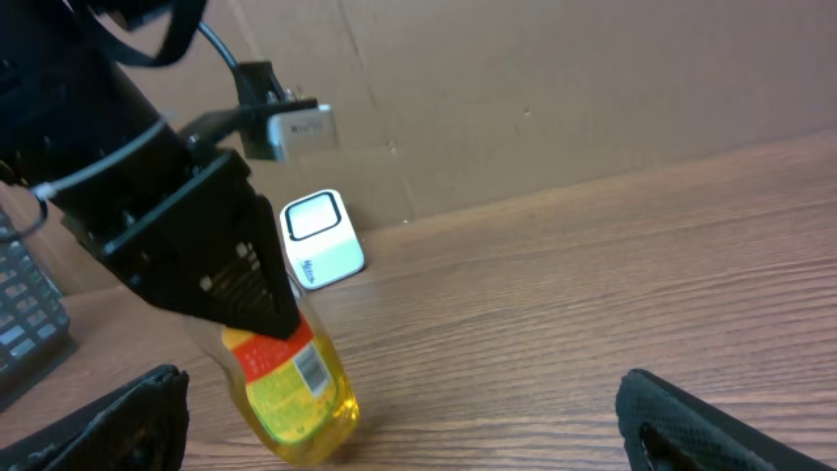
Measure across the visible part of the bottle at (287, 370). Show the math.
True size ≈ 6.3 cm
Endpoints: (233, 401), (332, 346)
Size in pixels = sqrt((332 - 233)^2 + (401 - 346)^2) = 113 px
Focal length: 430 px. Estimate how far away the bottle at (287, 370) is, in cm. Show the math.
Distance = focal length * true size / size in pixels = 430 * 6.3 / 113 = 24.0 cm
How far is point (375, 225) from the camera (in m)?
0.679
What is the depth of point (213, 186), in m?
0.175
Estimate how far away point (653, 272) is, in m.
0.380
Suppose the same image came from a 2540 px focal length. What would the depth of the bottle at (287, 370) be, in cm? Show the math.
Distance = focal length * true size / size in pixels = 2540 * 6.3 / 113 = 141.6 cm
